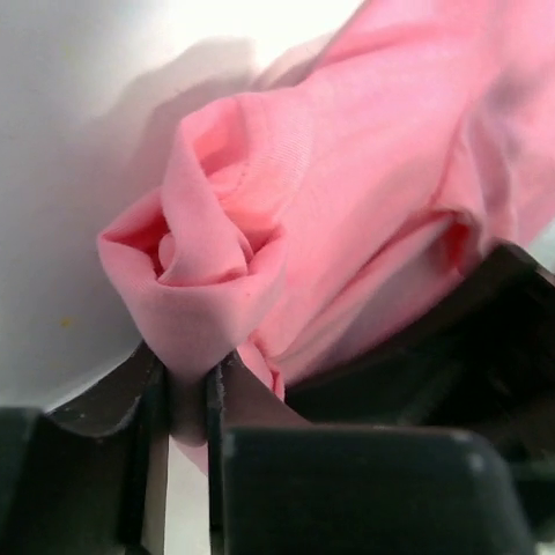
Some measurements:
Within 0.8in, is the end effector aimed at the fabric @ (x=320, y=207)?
no
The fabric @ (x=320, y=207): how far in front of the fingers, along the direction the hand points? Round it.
~5cm
